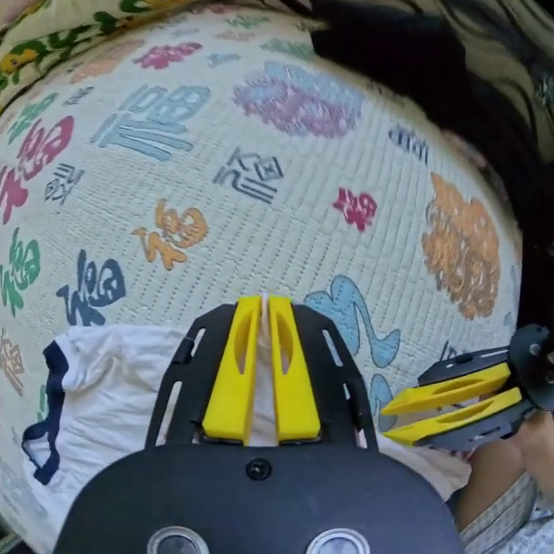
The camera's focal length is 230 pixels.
**I'm trying to figure out if the surface at column 175, row 266 or the surface at column 292, row 159 is closer to the camera. Which?
a: the surface at column 175, row 266
b: the surface at column 292, row 159**
a

**Determine whether the surface at column 161, row 211 is positioned at a distance of less than 0.3m from the camera.
a: No
b: Yes**
b

**distance from the surface at column 442, row 299 to the surface at column 292, row 159?
a: 0.219m
b: 0.124m**
a

**How far does the surface at column 210, row 117 lie from the point of view of this shot?
a: 0.326m
b: 0.216m
c: 0.492m**
b

**The surface at column 182, row 195 — depth?
a: 0.194m
b: 0.119m**
a

**Say the depth of the surface at column 432, row 359.
a: 0.583m
b: 0.196m
c: 0.338m**
b

